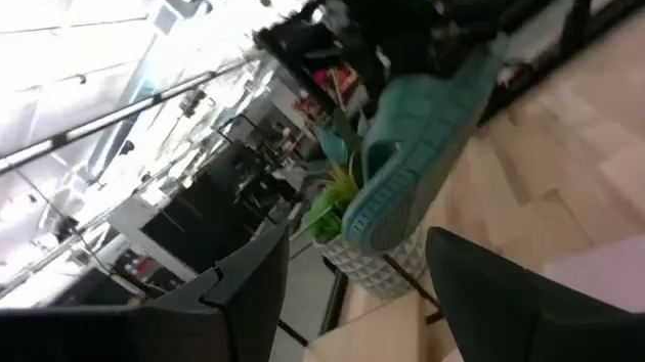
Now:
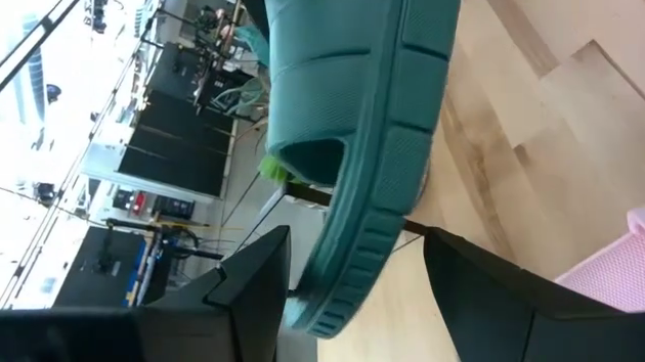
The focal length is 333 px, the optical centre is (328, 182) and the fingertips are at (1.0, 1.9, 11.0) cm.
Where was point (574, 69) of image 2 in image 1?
[542, 204]
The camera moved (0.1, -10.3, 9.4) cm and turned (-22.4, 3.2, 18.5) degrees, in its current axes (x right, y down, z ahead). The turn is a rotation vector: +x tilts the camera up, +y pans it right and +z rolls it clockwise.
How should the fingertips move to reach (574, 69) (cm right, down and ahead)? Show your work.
Match in image 1: (542, 204)
Lens distortion: small
Without the rotation = (542, 204) rotated by (22.4, -3.2, -18.5) degrees = (509, 1)
Disparity in y = 1 − 69 = -68 px
Pixels from centre = 1 − 182 = -181 px
Depth = (focal length × move down − pixels from centre × move ahead) ÷ disparity = (333 × (-10.3) − (-181) × 9.4) ÷ (-68) = (-3429.9 − (-1701.4)) ÷ (-68) = -1728.5 ÷ (-68) = 25.4 cm
Right of the camera ≈ 19.1 cm
Down from the camera ≈ -8.8 cm
From the fingertips = (right, down, depth) − fingertips = (19.1, -8.8, 25.4) − (1.0, 1.9, 11.0) = (18.1, -10.7, 14.4) cm
Between the fingers? no
